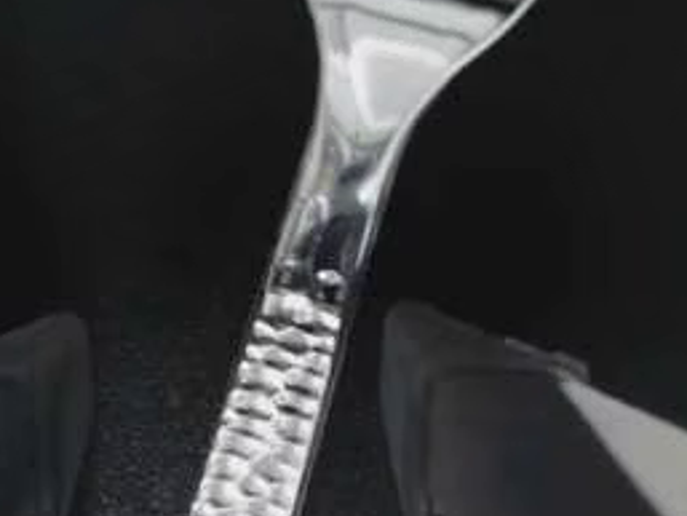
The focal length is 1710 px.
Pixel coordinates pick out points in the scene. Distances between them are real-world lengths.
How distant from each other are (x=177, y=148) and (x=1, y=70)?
0.019 meters

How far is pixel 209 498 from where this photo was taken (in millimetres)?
177

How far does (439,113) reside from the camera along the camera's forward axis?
0.538ft

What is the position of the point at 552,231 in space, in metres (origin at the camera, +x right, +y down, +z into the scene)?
(0.020, -0.002, 0.166)

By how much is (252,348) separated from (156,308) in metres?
0.011

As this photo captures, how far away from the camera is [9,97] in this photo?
169mm

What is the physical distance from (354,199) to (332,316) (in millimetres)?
12

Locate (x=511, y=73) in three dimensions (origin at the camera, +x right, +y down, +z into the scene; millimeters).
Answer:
(16, -17, 162)

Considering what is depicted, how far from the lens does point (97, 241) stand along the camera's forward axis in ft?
0.563

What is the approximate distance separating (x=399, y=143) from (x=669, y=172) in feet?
0.083

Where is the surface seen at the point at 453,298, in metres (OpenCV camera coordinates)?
(0.011, 0.004, 0.168)

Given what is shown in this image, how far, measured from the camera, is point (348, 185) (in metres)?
0.164

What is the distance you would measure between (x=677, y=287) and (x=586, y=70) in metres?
0.023

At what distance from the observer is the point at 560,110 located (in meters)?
0.162

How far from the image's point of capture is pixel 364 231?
0.166m

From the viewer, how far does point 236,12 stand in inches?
6.44

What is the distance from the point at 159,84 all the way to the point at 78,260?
20 mm

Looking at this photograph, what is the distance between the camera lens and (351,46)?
15.6 cm
